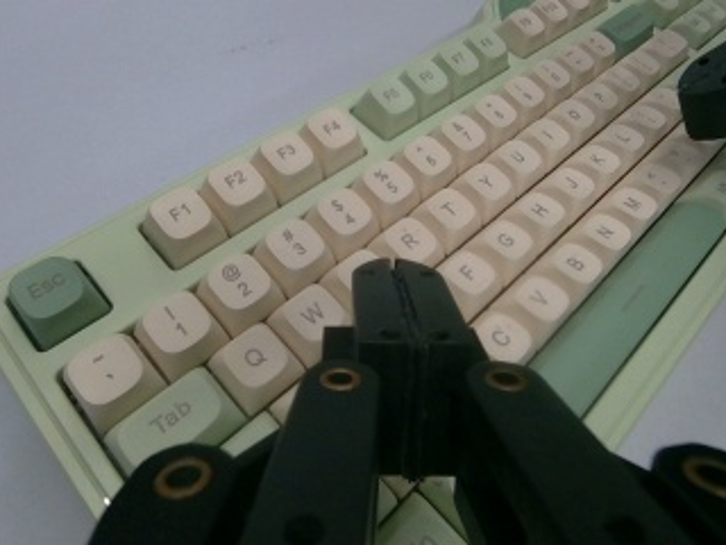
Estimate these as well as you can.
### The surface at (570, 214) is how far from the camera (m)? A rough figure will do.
Estimated at 0.16 metres.

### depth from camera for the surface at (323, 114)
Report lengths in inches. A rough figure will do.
It's roughly 6 inches from the lens.

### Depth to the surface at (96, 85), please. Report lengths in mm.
Roughly 220 millimetres.

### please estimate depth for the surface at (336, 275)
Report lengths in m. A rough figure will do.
0.14 metres, roughly.

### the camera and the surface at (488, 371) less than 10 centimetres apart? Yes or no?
yes

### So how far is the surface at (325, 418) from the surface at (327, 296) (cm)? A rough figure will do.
Best guess: 7 centimetres.

